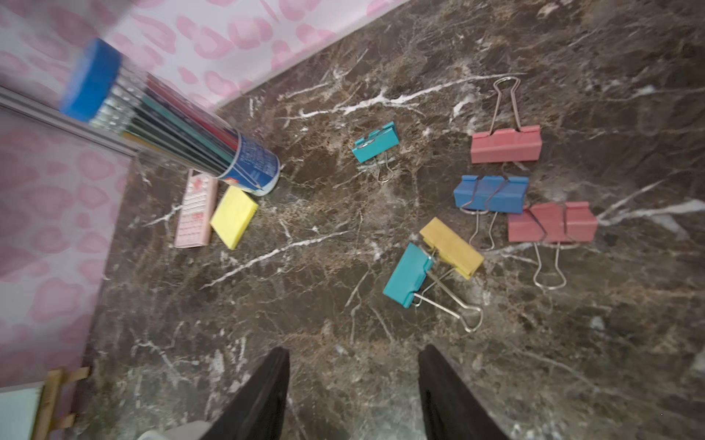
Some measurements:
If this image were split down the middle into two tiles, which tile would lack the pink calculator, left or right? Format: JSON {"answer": "right"}
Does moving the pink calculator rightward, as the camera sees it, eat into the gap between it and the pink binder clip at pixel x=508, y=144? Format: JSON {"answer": "yes"}
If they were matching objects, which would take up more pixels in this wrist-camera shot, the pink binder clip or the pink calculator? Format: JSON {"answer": "the pink binder clip"}
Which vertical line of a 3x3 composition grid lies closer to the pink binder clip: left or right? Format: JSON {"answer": "right"}
